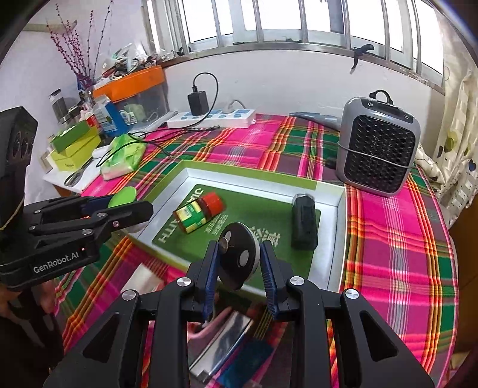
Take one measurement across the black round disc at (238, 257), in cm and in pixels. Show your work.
Physical size ≈ 4.2 cm
Endpoints: (237, 290), (241, 222)
Size in the image = √((241 - 237)² + (290 - 222)²) = 68 px
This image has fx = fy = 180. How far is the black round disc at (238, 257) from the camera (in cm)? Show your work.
Distance = focal length × physical size / size in the image = 180 × 4.2 / 68 = 11.1 cm
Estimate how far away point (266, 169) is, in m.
0.291
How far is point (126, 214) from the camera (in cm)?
12.0
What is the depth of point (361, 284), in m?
0.142
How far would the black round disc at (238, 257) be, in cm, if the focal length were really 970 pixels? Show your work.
Distance = focal length × physical size / size in the image = 970 × 4.2 / 68 = 59.9 cm
